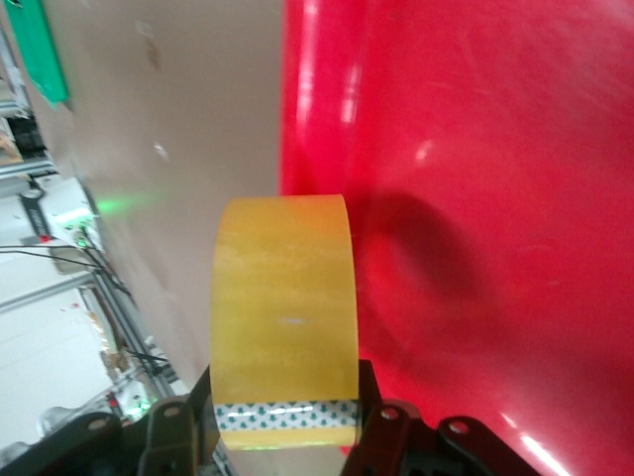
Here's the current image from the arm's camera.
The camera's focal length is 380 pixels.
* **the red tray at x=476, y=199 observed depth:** 6.3 inches
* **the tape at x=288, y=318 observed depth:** 4.8 inches
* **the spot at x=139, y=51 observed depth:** 15.9 inches
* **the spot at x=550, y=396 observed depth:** 6.5 inches
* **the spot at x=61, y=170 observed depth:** 54.4 inches
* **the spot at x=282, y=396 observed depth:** 4.8 inches
